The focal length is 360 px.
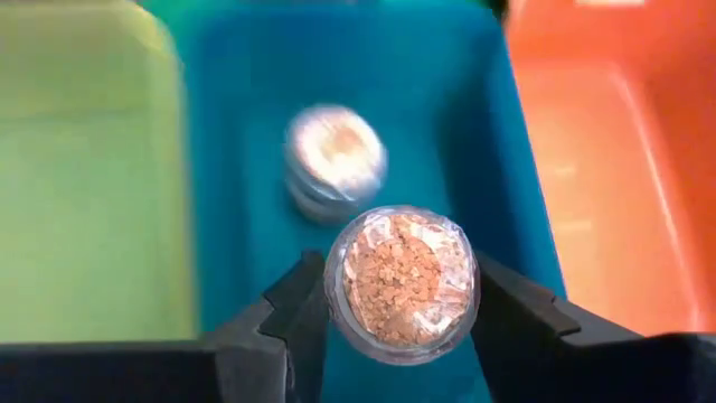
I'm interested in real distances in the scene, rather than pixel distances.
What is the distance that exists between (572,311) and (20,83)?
0.704 ft

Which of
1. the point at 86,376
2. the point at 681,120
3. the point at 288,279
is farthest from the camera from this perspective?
the point at 681,120

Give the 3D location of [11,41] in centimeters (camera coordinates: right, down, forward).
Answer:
(-13.0, -5.9, 13.3)

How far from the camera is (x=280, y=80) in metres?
0.18

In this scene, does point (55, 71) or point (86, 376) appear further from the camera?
point (55, 71)

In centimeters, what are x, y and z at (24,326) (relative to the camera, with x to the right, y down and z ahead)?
(-14.6, 5.2, 15.4)

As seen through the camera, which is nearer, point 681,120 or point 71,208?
point 71,208

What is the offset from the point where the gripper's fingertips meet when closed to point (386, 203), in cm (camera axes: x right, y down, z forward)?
(0.1, -1.9, 8.2)

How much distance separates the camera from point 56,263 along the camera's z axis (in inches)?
6.35

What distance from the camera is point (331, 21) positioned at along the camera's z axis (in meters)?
0.15

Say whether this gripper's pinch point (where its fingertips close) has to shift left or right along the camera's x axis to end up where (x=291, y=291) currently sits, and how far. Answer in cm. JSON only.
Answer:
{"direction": "left", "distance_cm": 2.6}

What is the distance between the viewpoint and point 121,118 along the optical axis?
179 mm

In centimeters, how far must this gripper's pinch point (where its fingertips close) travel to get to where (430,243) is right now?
2.6

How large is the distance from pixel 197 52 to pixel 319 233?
9.5 cm

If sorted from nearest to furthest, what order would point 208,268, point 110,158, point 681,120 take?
1. point 208,268
2. point 110,158
3. point 681,120

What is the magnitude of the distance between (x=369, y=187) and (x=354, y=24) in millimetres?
72

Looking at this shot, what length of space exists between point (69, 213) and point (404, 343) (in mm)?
172

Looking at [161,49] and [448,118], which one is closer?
[161,49]

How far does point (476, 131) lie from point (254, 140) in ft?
0.36

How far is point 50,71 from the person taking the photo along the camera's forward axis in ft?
0.49

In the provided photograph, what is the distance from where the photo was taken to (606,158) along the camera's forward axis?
21.8 cm

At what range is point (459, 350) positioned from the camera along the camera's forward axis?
179 mm

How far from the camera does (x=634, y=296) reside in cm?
20.1

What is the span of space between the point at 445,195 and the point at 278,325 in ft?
0.48

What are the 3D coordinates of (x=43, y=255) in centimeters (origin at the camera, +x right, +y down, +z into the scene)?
(-14.4, 2.3, 16.1)

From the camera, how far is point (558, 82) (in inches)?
8.80

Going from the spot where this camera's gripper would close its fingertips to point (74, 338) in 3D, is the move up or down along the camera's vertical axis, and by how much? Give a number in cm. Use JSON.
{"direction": "down", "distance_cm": 4.0}
